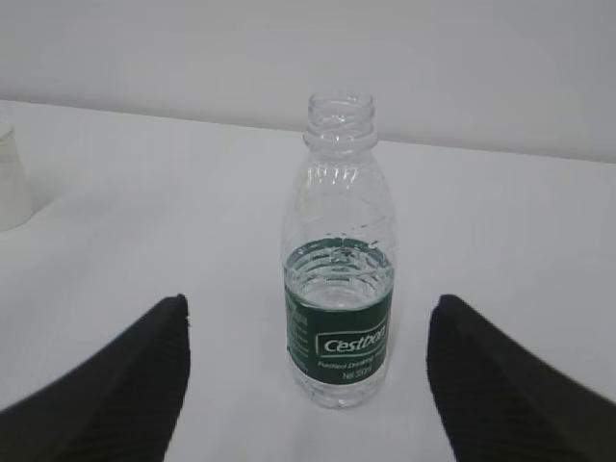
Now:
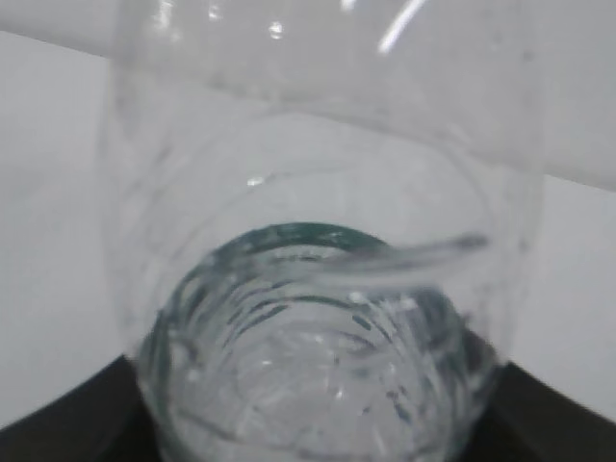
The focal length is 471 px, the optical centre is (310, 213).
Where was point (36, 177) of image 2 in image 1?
[108, 199]
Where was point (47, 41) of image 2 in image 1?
[75, 102]
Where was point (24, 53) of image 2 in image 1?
[60, 113]
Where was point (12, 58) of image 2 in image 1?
[52, 118]
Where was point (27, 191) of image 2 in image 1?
[106, 208]
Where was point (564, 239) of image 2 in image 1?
[485, 187]
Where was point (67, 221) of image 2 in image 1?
[142, 223]
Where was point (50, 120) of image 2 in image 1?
[102, 160]
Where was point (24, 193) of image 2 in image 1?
[104, 210]
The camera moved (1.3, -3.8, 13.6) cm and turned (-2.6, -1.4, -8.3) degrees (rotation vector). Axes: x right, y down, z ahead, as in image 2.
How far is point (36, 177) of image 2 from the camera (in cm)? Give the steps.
In image 1: (108, 199)
Lens distortion: small
Corrected for the turn = (108, 199) rotated by (2.6, 1.4, 8.3) degrees = (126, 150)
Shift in x = 126 - 36 = 90 px
Pixels from centre = 126 - 310 = -184 px
Depth = (focal length * move right - pixels from centre * move ahead) / shift = (471 * 1.3 - (-184) * 13.6) / 90 = (612.3 - (-2502.4)) / 90 = 3114.7 / 90 = 34.6 cm
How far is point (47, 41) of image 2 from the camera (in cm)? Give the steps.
In image 1: (75, 102)
Lens distortion: small
Corrected for the turn = (75, 102) rotated by (2.6, 1.4, 8.3) degrees = (106, 48)
Shift in x = 106 - 47 = 59 px
Pixels from centre = 106 - 310 = -204 px
Depth = (focal length * move right - pixels from centre * move ahead) / shift = (471 * 1.3 - (-204) * 13.6) / 59 = (612.3 - (-2774.4)) / 59 = 3386.7 / 59 = 57.4 cm
